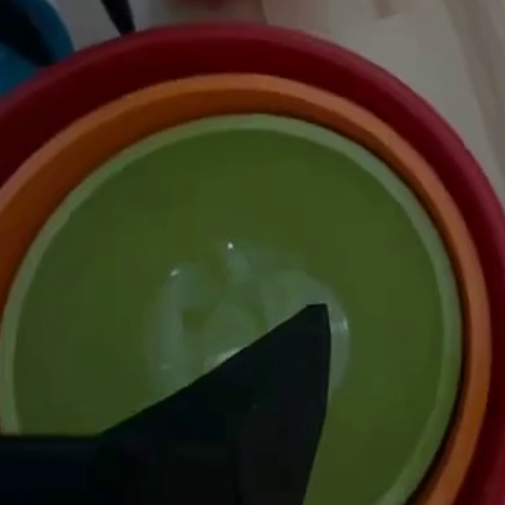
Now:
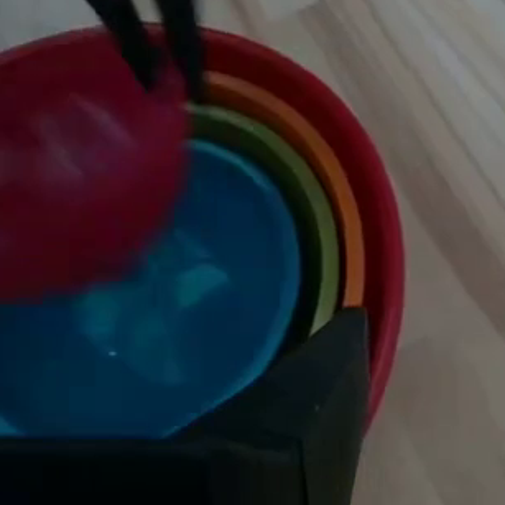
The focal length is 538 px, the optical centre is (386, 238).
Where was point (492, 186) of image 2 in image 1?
out of view
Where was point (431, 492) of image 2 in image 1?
out of view
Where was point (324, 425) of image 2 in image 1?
on the gripper
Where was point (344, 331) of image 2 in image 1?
on the gripper
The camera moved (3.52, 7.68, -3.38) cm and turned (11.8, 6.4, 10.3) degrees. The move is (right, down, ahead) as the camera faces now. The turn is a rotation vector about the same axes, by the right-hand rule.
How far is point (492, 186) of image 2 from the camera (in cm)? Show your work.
Match in image 1: out of view, so can't triangulate
Estimated depth ≈ 34.1 cm
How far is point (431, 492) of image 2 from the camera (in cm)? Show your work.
Match in image 1: out of view, so can't triangulate
Estimated depth ≈ 26.6 cm
